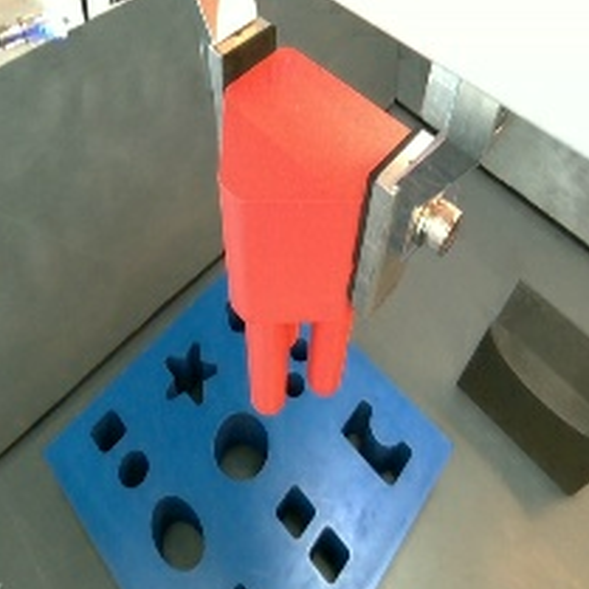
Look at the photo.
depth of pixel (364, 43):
57.3 centimetres
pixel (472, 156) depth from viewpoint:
9.9 centimetres
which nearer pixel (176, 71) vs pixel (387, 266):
pixel (387, 266)
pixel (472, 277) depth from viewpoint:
51.4 centimetres
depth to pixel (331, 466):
34.4 centimetres
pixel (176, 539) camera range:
35.4 centimetres
